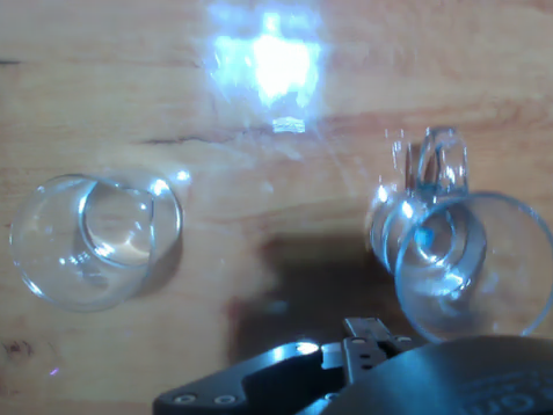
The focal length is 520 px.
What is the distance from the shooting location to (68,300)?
430 mm

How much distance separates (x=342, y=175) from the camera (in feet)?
1.375

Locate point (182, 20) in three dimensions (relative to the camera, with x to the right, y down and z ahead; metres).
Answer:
(-0.072, -0.143, 0.401)

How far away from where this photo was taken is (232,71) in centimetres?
40.8

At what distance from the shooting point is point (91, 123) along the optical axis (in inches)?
16.24

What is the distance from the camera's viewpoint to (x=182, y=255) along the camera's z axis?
0.427 meters

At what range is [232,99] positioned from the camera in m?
0.411

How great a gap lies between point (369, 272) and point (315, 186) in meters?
0.084

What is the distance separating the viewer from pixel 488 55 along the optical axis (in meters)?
0.407

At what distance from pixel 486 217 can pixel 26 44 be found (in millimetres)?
369

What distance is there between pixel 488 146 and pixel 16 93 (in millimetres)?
372

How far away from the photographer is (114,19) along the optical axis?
15.79 inches

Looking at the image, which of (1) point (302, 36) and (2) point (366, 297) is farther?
(2) point (366, 297)

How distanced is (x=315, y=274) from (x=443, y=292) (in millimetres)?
100

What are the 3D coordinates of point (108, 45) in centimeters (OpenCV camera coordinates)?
(-12.9, -12.4, 40.4)

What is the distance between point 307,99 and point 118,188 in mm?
166

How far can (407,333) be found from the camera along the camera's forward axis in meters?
0.435

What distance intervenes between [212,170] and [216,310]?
0.115 metres

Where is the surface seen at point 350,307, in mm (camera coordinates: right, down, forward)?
(61, 83, 433)
